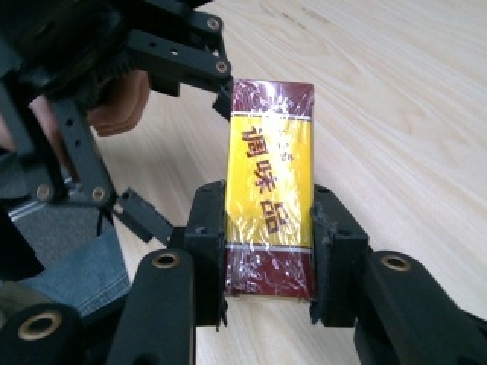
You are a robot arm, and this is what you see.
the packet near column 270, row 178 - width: 2.4 cm
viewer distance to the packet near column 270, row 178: 9.3 cm
